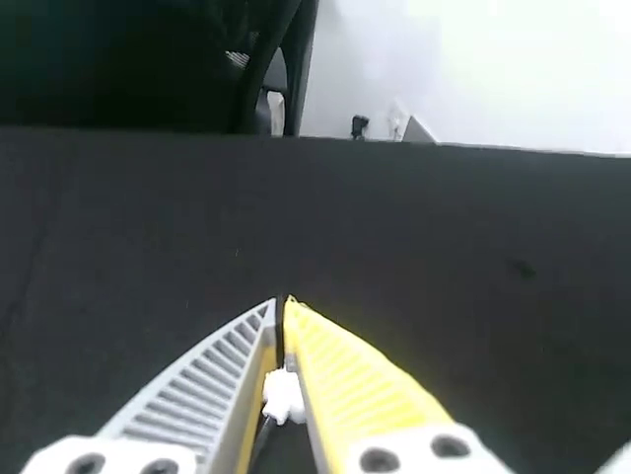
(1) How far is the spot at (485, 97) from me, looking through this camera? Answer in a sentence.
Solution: Measured from the camera, the spot at (485, 97) is 31.0 inches away.
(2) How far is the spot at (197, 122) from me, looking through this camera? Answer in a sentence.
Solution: Measured from the camera, the spot at (197, 122) is 22.7 inches away.
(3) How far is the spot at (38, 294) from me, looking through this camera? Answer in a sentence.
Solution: Measured from the camera, the spot at (38, 294) is 10.4 inches away.
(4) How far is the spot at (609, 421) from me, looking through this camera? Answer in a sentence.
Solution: Measured from the camera, the spot at (609, 421) is 10.5 inches away.
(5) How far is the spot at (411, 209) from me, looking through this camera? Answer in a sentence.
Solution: Measured from the camera, the spot at (411, 209) is 16.0 inches away.
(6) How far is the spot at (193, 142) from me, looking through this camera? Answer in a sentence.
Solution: Measured from the camera, the spot at (193, 142) is 16.9 inches away.
